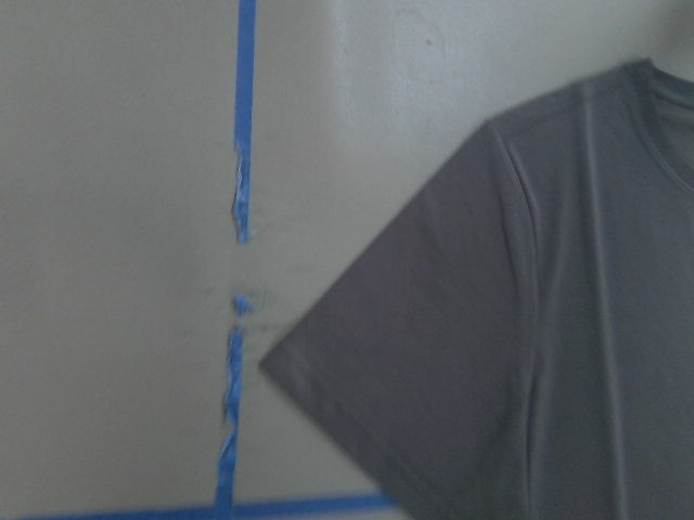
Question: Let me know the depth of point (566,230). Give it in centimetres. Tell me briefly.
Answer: Point (566,230) has a depth from the camera of 35.1 centimeters.

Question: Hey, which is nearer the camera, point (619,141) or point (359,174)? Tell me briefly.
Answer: Looking at point (619,141) and point (359,174), the camera sits closer to point (359,174).

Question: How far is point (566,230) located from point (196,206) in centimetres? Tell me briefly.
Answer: distance from point (566,230) to point (196,206) is roughly 24.7 centimeters

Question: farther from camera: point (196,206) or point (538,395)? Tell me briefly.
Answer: Of the two, point (196,206) and point (538,395), the farther is point (538,395).

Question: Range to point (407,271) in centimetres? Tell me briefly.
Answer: From where the picture was taken, point (407,271) is about 31.6 centimeters away.

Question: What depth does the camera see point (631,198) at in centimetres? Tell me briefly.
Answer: The z-distance from the camera to point (631,198) is 37.0 centimeters.

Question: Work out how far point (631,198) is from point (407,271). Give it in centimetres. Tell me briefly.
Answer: The direct distance between point (631,198) and point (407,271) works out to 18.7 centimeters.

